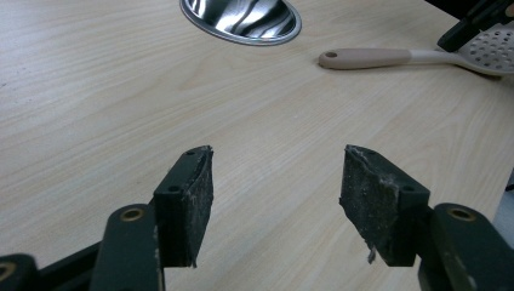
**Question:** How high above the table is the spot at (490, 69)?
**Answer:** Its height is 0.6 inches.

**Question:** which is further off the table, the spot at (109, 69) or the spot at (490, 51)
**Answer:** The spot at (490, 51) is higher.

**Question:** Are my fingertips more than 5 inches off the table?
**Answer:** No.

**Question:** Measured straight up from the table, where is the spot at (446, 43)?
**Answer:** It's 0.9 inches up.

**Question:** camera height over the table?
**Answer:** It's 6.2 inches up.

